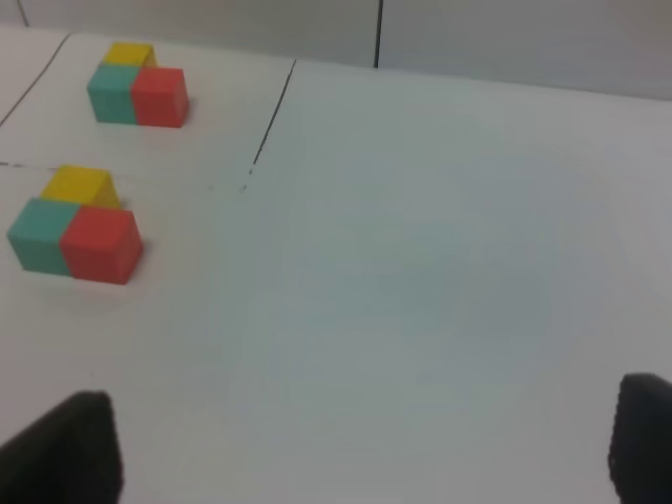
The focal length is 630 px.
Q1. If the image is read out row by row starting from the top, is the teal cube near 36,231 reached before the red cube near 160,97?
A: yes
B: no
A1. B: no

Q2. Which side of the red cube near 160,97 needs a block so the teal cube near 36,231 can't slide sideways into it, right or left, from the camera's view?
A: right
B: left
A2. B: left

Q3. With y measured upward from the image's bottom edge, is the y of the yellow cube near 76,184 greater than the y of the red cube near 160,97?
A: no
B: yes
A3. A: no

Q4. Two claims: the teal cube near 36,231 is to the left of the red cube near 160,97, or the teal cube near 36,231 is to the right of the red cube near 160,97, from the camera's view. Which direction appears in the true claim: right or left?
A: right
B: left
A4. B: left

